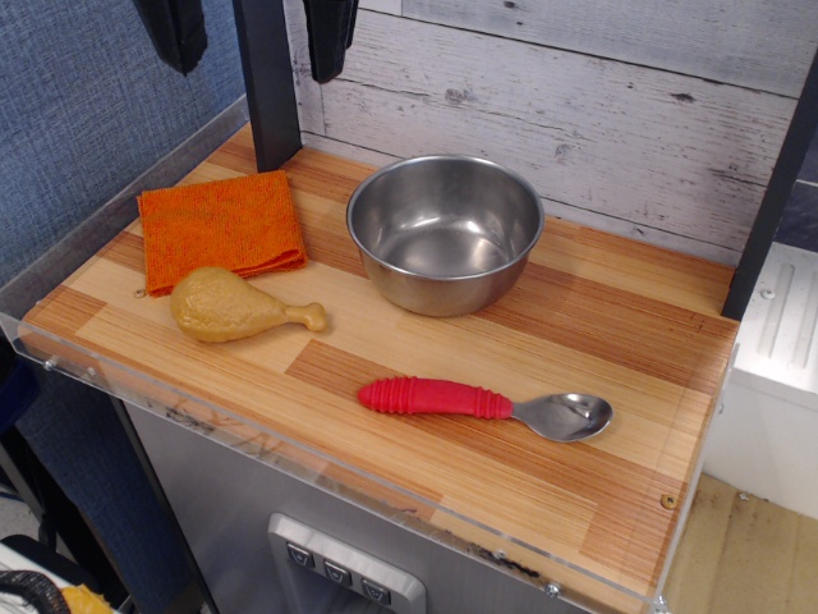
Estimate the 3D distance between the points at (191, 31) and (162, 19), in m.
0.020
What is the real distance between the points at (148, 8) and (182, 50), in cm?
1.9
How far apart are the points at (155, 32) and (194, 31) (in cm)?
2.2
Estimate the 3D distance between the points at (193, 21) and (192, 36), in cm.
0.6
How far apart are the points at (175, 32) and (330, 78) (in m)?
0.057
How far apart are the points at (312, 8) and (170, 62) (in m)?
0.061
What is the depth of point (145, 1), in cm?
27.0
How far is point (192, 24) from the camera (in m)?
0.295
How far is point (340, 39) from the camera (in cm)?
27.6
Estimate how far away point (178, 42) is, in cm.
28.2
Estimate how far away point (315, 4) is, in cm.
26.5
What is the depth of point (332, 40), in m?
0.275
